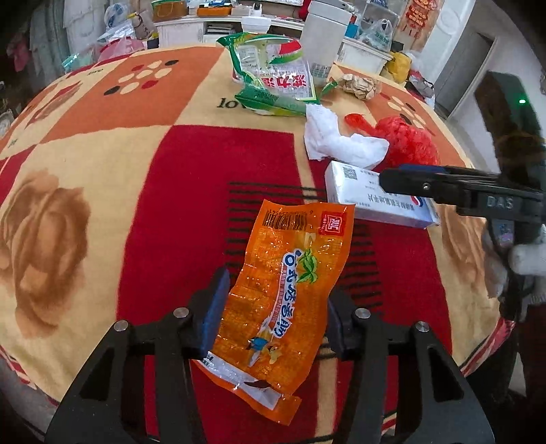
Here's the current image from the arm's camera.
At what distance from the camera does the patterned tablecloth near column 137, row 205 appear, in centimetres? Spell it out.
fourteen centimetres
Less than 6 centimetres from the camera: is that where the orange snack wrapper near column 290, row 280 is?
no
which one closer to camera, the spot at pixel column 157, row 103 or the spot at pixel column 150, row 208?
the spot at pixel column 150, row 208
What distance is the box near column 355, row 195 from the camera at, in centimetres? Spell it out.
fifteen centimetres
